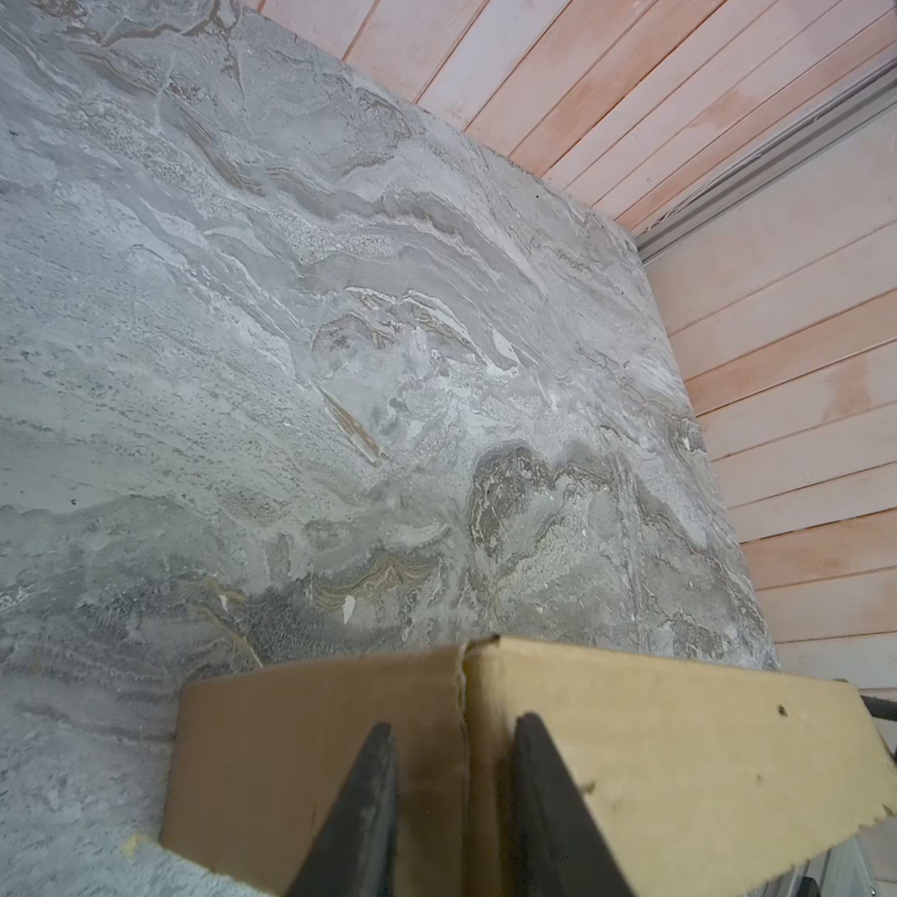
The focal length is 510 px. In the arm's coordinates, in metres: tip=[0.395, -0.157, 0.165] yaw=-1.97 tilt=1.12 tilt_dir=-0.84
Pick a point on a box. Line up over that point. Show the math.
Box: at (672, 757)
Going straight down, the gripper lands at: (449, 750)
Offset right in the picture ≈ 0.070 m
Offset up in the picture ≈ -0.003 m
Picture right, in the arm's axes = (cos(yaw), sin(yaw)) = (cos(-1.97), sin(-1.97)) = (-0.389, -0.921)
Picture up, in the arm's axes = (-sin(yaw), cos(yaw)) = (0.921, -0.389)
Move = offset right · picture right + offset up · picture up = 0.070 · (-0.389, -0.921) + (-0.003) · (0.921, -0.389) = (-0.030, -0.063) m
Target = tip + move = (0.395, -0.157) + (-0.030, -0.063) = (0.365, -0.220) m
Distance to move = √((-0.030)² + (-0.063)²) = 0.070 m
Lined up to begin with (within 0.02 m)? 0.070 ≥ 0.02, so no
